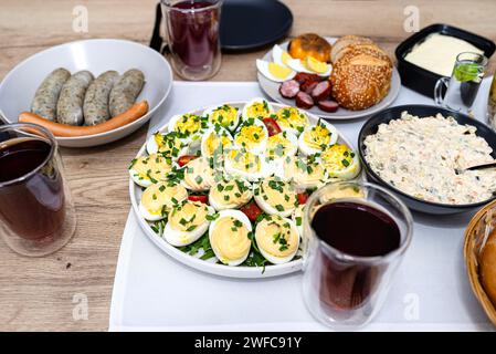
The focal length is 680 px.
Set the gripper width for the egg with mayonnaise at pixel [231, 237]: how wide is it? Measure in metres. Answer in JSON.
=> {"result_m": 0.040}
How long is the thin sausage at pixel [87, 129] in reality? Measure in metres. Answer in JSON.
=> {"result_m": 0.156}
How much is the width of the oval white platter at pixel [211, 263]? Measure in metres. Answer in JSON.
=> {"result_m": 0.227}
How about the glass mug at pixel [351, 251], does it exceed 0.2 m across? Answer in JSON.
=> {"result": false}
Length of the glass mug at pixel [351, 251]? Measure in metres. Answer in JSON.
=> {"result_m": 0.139}
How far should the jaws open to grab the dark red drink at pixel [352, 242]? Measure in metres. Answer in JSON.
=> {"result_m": 0.068}
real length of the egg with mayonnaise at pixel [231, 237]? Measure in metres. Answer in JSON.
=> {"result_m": 0.057}
